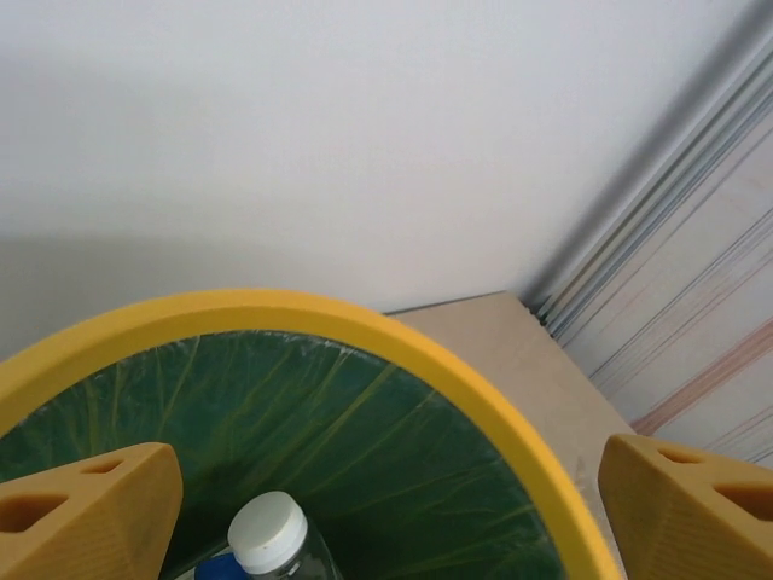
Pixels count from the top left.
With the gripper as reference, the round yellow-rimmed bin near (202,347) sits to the left.
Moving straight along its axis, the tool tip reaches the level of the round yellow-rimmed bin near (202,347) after 0.125 metres.
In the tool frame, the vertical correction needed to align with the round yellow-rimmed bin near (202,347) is 0.056 metres down.
